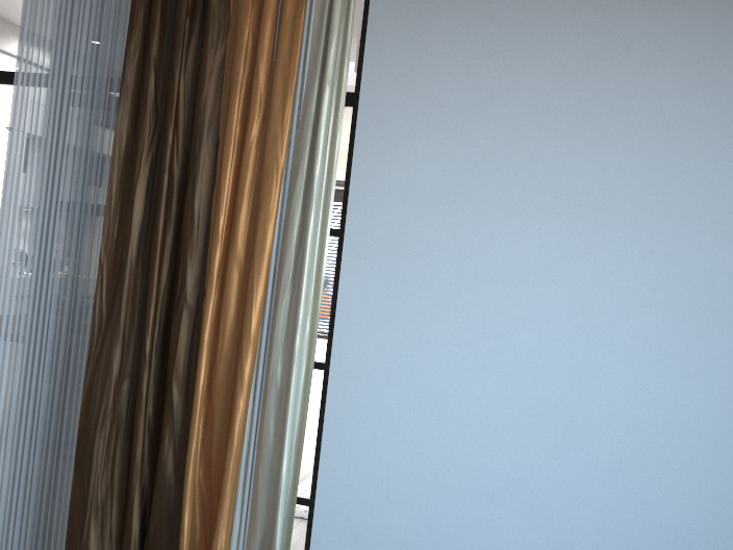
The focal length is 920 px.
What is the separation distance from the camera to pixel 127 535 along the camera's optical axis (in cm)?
325

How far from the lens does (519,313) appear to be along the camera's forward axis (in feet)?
10.4

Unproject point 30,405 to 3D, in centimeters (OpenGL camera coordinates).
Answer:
(-129, -50, -348)

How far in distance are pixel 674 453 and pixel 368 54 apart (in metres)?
1.69

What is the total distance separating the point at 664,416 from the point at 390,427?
0.90 metres

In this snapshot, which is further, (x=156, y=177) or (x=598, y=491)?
(x=156, y=177)

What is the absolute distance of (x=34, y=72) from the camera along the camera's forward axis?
3.52 m

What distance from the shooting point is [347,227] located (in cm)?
329

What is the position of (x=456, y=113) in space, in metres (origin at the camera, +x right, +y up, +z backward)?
(0.31, 0.56, -3.21)

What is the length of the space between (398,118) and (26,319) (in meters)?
1.63

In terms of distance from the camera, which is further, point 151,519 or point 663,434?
point 151,519

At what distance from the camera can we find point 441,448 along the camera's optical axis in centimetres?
322

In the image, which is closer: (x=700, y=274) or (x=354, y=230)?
(x=700, y=274)

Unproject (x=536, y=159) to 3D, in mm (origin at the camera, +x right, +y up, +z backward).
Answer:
(574, 390, -3155)

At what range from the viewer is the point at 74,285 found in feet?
11.3

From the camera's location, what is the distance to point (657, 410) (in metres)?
3.07

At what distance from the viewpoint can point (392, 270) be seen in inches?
128

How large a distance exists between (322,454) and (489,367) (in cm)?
67

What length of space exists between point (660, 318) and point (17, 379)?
2.36 m

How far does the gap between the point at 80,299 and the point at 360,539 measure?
4.47 feet

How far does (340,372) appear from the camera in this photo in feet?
10.8
